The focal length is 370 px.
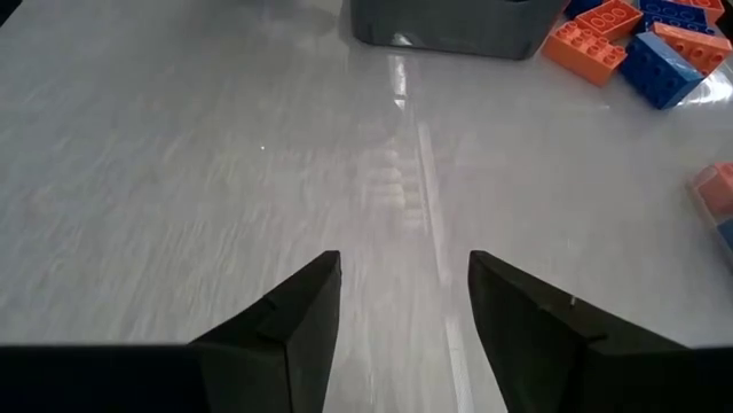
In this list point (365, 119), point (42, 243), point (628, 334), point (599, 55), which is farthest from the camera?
point (599, 55)

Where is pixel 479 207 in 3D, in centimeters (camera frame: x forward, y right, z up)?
(26.7, 8.3, -0.1)

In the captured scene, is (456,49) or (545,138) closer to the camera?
(545,138)

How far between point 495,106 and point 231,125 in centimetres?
22.0

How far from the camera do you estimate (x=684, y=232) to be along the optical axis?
26.5cm

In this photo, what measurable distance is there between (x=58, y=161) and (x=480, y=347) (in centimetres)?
31.5

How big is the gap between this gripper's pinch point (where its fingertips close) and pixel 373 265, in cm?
13.2

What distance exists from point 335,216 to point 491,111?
0.547 feet

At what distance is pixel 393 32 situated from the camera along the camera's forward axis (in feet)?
1.110

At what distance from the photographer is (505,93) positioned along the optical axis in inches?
12.97

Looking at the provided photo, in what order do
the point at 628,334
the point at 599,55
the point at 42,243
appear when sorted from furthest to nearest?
1. the point at 599,55
2. the point at 42,243
3. the point at 628,334

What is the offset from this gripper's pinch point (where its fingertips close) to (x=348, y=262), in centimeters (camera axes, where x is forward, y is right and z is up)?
(13.1, -2.0, -1.8)

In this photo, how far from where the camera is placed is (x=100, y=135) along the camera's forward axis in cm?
28.1

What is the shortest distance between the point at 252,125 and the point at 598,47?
0.310 metres

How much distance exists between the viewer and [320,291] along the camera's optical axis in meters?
0.076

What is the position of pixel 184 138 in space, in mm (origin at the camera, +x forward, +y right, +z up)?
(284, -136, 51)

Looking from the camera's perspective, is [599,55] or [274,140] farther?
[599,55]

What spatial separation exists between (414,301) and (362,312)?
0.107ft

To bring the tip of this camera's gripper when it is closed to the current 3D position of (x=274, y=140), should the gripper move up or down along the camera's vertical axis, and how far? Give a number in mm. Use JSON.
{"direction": "up", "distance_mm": 68}

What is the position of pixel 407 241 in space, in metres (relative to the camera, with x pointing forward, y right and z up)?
(0.250, 0.029, -0.024)

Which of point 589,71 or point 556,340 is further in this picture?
point 589,71

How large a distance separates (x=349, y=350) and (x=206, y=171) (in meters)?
0.161

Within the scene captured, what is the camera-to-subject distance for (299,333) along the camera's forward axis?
2.47 inches

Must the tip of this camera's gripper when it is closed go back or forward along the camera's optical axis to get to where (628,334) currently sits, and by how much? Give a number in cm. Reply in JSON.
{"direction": "back", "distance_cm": 5.0}

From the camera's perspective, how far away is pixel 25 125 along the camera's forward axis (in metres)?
0.282

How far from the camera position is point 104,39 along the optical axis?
339 millimetres

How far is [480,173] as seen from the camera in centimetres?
28.2
